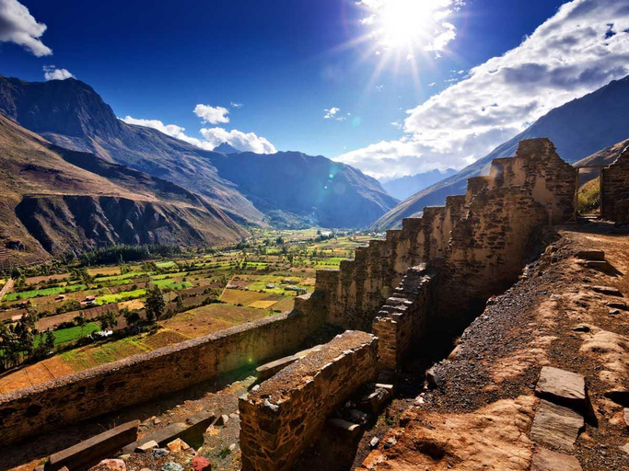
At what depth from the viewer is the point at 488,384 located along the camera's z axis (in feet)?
16.8

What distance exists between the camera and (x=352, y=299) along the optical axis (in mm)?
16166

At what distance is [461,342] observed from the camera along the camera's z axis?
24.2 feet

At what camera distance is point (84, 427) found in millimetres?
9530

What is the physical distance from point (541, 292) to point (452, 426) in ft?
17.1

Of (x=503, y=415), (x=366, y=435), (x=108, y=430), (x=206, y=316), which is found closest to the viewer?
(x=503, y=415)

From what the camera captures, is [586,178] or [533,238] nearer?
[533,238]

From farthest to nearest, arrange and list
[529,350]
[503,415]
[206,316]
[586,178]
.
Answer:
[206,316], [586,178], [529,350], [503,415]

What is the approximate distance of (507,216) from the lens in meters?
12.2

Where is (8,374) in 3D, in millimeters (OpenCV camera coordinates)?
(-38801, 17743, 38828)

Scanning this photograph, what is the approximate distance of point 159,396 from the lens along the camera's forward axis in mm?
11035

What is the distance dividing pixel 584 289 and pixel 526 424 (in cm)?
492

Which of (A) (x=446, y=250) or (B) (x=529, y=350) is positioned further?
(A) (x=446, y=250)

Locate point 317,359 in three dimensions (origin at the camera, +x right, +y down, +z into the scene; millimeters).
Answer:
(67, 2976, 7321)

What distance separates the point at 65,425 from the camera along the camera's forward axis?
9398 mm

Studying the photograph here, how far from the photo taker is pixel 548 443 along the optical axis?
3.60 meters

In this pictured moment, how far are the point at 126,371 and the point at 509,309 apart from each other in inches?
470

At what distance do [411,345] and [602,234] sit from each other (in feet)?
27.7

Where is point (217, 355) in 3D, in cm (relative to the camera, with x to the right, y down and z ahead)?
(-388, 484, 1227)

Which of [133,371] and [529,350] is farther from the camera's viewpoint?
[133,371]

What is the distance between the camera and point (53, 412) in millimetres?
9188

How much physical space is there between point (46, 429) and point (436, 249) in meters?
15.7

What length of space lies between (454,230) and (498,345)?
763 cm
